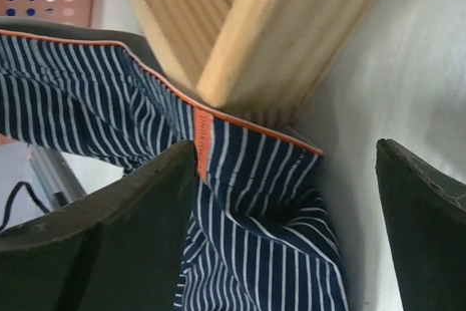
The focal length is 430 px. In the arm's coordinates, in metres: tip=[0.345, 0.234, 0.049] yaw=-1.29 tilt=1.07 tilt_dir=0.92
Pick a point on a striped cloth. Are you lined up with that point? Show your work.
Striped cloth: pixel (67, 93)
Spot straight below the gripper: (363, 130)
Error right in the image ≈ -0.182 m
Error up in the image ≈ 0.007 m
Image right, in the arm's axes = (cos(yaw), sin(yaw)) = (cos(-1.29), sin(-1.29)) = (0.277, -0.961)
Image up, in the arm's axes = (-sin(yaw), cos(yaw)) = (0.961, 0.277)
Move = error right · image right + error up · image up = -0.182 · (0.277, -0.961) + 0.007 · (0.961, 0.277) = (-0.044, 0.177) m
Target = tip + move = (0.345, 0.234) + (-0.044, 0.177) = (0.301, 0.411) m
Distance to move = √((-0.044)² + 0.177²) = 0.182 m
Lined up (within 0.02 m)? 0.182 ≥ 0.02, so no
